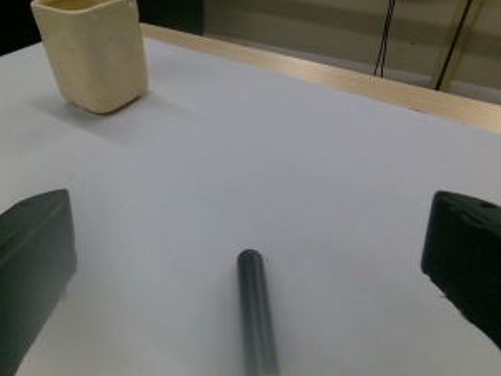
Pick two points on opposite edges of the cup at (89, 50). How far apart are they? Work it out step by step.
Physical size ≈ 9.6 cm
Edge pixels: (50, 61), (142, 36)
Size in pixels = sqrt((142 - 50)^2 + (61 - 36)^2) = 95 px
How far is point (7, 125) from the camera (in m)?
0.383
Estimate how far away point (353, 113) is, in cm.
36.7
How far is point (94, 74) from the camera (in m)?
0.353
